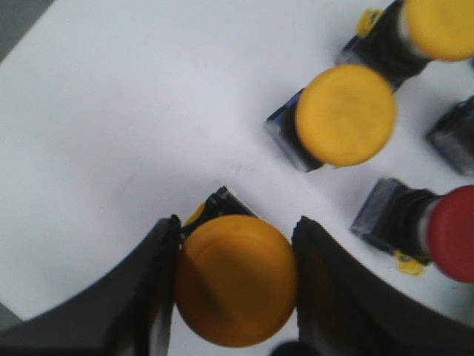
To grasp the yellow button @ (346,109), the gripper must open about 0.040 meters.
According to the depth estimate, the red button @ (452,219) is 0.141 meters from the camera.
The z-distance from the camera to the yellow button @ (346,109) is 0.137 meters.
